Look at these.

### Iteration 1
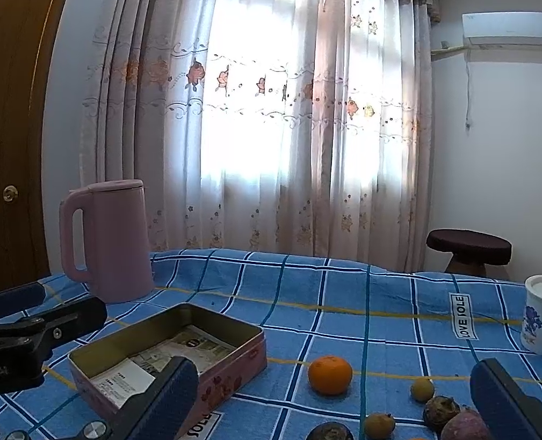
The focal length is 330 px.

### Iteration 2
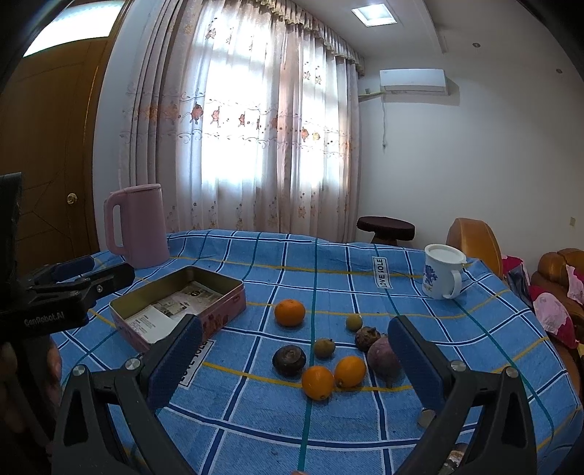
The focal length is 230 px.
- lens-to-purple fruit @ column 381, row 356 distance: 8.7 in
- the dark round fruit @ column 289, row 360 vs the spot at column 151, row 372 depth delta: 7.0 in
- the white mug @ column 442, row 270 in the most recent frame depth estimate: 14.8 in
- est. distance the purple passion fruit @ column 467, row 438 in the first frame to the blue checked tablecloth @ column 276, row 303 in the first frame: 15.3 in
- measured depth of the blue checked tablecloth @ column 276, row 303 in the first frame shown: 21.2 in
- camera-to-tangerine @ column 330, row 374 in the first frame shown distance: 12.0 in
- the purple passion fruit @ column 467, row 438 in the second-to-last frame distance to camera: 7.0 in
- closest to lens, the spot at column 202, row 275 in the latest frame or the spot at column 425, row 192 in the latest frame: the spot at column 202, row 275 in the latest frame
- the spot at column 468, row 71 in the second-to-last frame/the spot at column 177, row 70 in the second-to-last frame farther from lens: the spot at column 468, row 71 in the second-to-last frame
